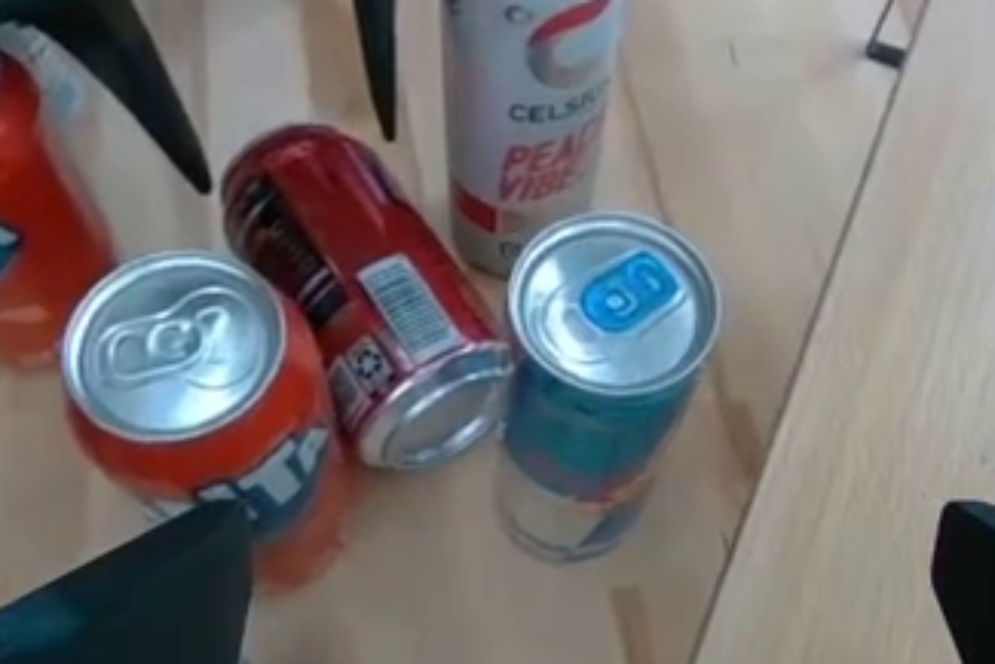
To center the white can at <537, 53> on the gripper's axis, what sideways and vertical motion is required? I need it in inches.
left 0.3, up 1.7
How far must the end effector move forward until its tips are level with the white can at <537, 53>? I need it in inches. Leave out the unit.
8.3
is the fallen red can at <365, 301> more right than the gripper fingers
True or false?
False.
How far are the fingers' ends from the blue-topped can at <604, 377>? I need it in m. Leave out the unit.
0.128
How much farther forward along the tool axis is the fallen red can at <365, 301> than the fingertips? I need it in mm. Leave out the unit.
211
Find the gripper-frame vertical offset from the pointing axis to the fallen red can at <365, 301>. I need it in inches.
down 1.3
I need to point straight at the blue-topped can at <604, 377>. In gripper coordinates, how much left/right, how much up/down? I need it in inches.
right 0.3, down 1.0
